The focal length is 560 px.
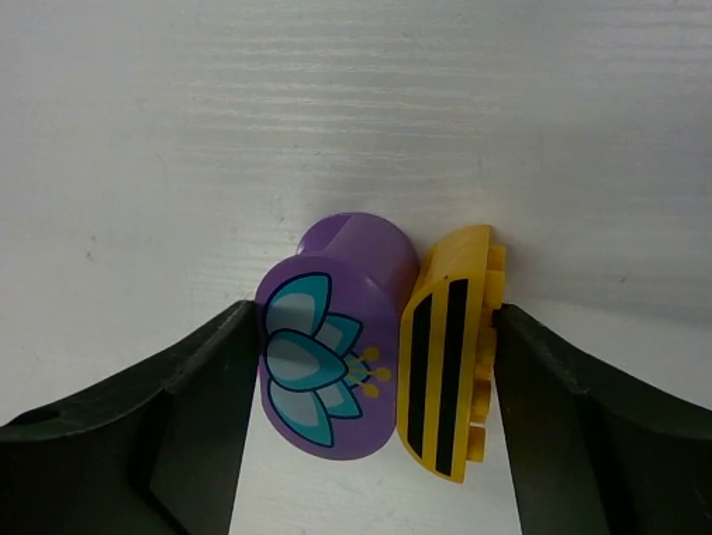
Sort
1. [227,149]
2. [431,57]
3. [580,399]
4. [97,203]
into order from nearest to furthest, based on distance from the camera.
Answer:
[580,399]
[431,57]
[227,149]
[97,203]

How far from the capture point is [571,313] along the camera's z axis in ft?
0.511

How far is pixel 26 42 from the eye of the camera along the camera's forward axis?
16.8 cm

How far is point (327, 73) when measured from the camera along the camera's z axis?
147 mm

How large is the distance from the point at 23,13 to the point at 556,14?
0.153 meters

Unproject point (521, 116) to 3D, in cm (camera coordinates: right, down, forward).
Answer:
(4.2, -3.9, 13.8)

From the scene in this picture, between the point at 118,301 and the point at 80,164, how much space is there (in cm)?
5.0

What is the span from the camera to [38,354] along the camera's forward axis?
222 millimetres

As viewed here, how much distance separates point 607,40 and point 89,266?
0.177 m

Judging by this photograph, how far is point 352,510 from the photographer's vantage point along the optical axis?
0.210 meters

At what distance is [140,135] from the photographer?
17.0cm

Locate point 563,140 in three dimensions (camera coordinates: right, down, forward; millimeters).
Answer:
(53, -32, 138)

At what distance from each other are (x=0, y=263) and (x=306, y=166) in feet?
0.427

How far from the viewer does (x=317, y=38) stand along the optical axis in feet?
0.473

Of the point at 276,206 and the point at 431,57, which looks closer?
the point at 431,57

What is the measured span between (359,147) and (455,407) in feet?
0.241

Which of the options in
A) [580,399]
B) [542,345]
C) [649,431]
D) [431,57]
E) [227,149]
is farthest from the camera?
[227,149]

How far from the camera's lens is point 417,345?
135 mm

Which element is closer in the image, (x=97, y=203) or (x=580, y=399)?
(x=580, y=399)

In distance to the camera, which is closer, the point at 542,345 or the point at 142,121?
the point at 542,345

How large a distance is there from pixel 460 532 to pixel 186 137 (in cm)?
16.4

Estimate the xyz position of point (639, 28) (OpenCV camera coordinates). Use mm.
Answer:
(66, -55, 123)

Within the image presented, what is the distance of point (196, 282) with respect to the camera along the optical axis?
0.614 ft
